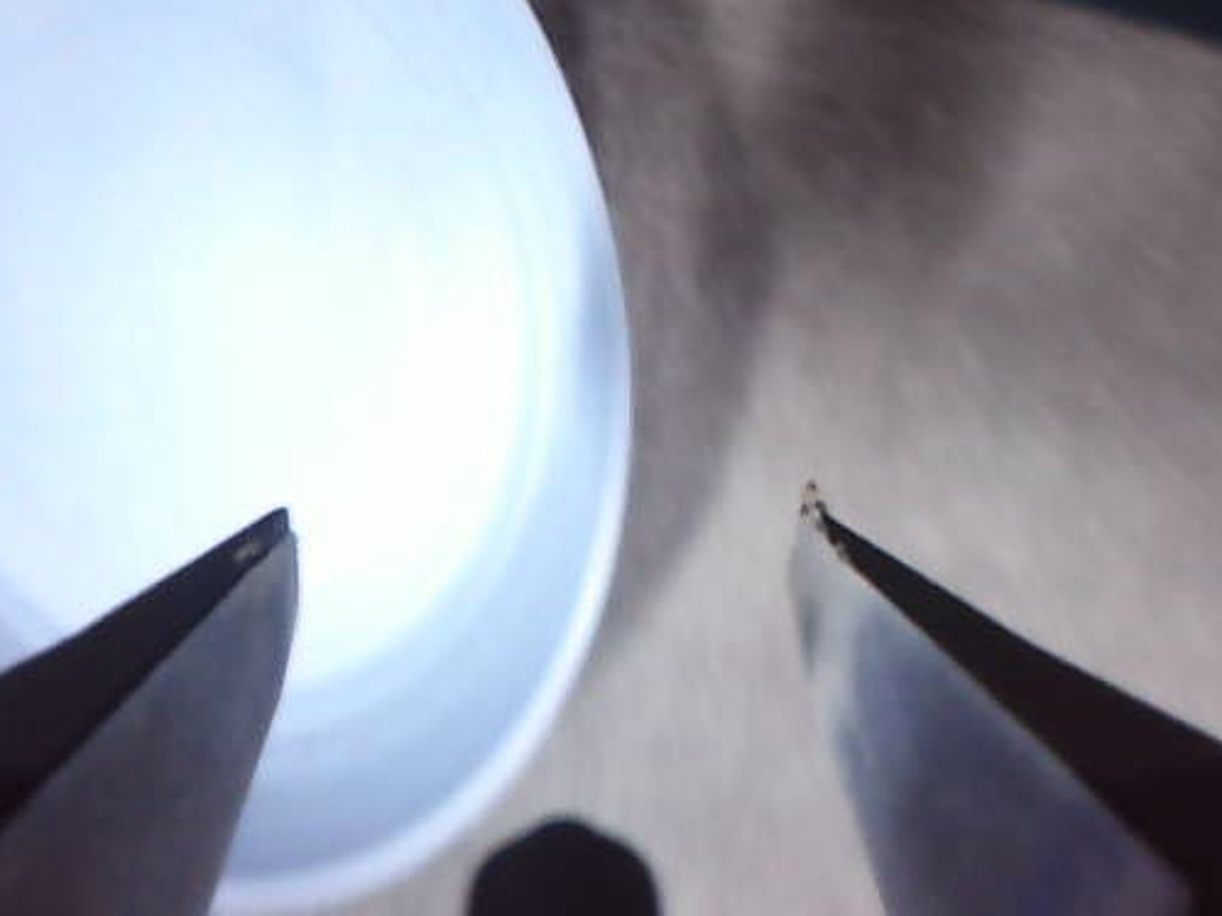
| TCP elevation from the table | 54 mm |
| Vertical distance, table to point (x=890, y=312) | 0 mm |
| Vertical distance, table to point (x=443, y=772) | 17 mm |
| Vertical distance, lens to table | 161 mm |
